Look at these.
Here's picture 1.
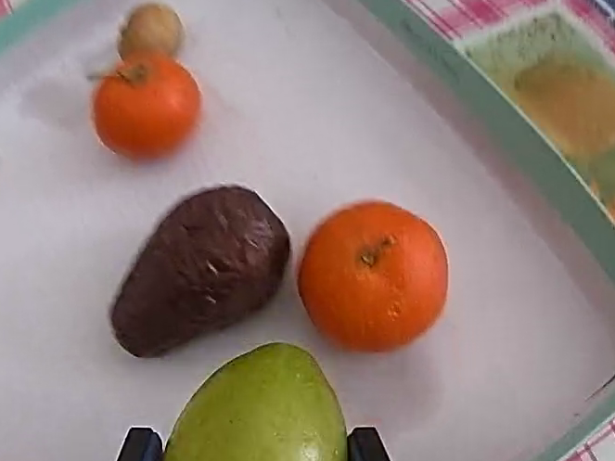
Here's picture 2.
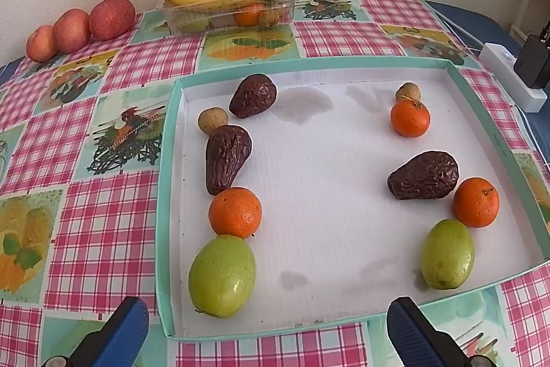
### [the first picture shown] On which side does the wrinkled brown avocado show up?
left

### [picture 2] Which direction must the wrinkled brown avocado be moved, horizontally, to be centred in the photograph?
left

